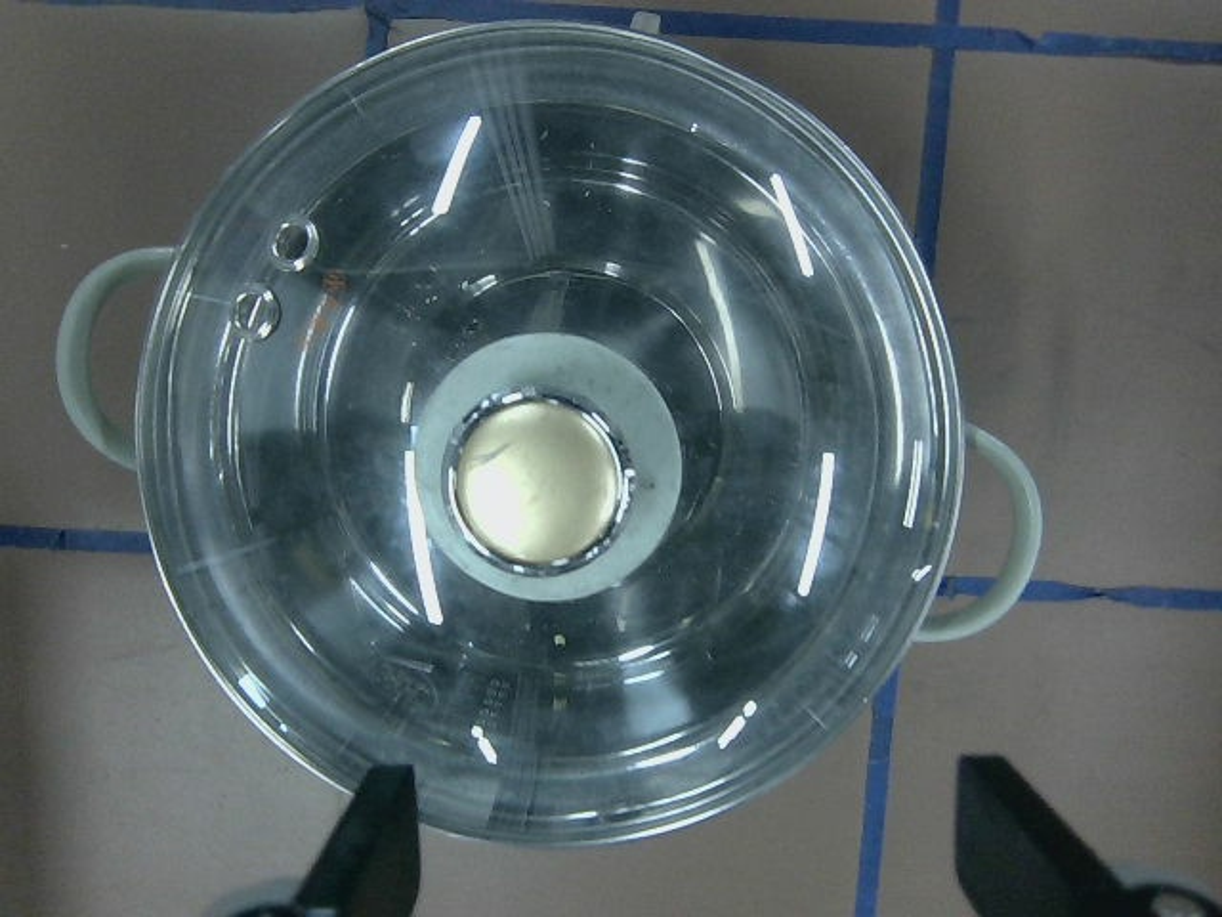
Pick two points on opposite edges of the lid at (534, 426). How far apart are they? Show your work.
Real span ≈ 23.7 cm
Edge pixels: (173, 272), (930, 596)
Span in the image = √((930 − 173)² + (596 − 272)²) = 823 px
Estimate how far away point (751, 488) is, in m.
0.334
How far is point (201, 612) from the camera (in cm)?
26.1
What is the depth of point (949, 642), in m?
0.398
